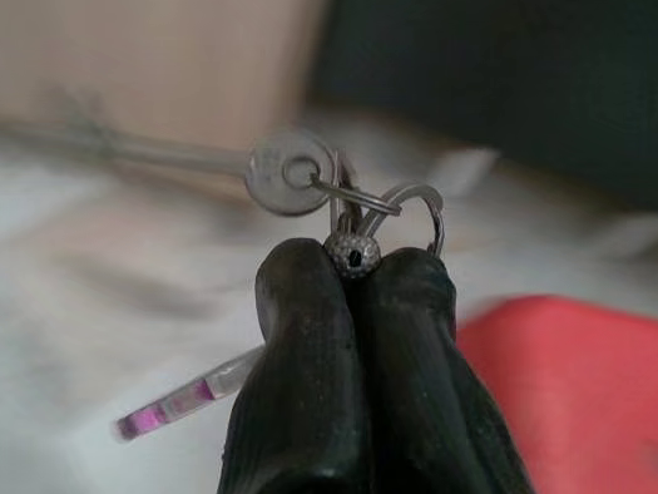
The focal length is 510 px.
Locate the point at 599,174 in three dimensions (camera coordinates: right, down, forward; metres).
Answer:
(0.474, -0.126, 0.905)

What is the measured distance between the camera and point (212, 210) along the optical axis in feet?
2.99

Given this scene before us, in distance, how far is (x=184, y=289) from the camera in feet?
2.69

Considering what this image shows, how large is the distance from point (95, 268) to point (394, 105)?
1.855ft

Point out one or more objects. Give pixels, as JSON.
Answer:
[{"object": "keys", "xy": [337, 202]}]

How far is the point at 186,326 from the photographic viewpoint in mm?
791

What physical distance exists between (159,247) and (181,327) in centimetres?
14.7

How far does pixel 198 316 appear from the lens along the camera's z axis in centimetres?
80.2

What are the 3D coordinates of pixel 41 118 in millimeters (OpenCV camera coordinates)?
(-456, -204, 784)

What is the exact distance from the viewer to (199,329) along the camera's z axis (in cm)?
79.3

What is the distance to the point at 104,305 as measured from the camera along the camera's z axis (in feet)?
2.55

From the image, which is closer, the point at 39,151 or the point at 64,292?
the point at 64,292

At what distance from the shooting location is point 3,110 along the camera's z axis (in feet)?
2.59

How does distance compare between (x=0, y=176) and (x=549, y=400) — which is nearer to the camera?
(x=549, y=400)

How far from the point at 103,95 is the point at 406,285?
763 millimetres

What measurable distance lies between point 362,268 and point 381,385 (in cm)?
3.0

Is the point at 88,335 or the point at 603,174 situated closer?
the point at 88,335

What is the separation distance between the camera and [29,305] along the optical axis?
757 mm
